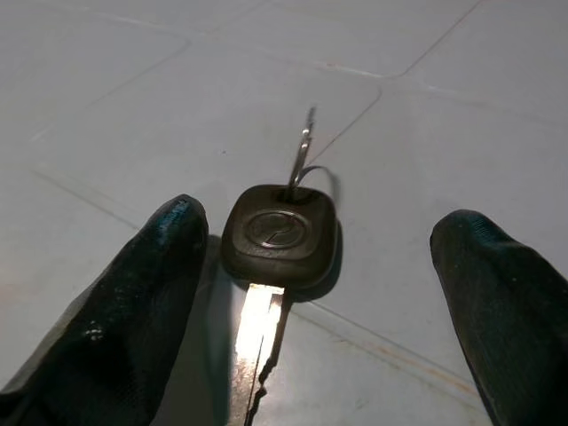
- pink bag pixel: no pink bag visible
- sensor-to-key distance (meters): 0.10
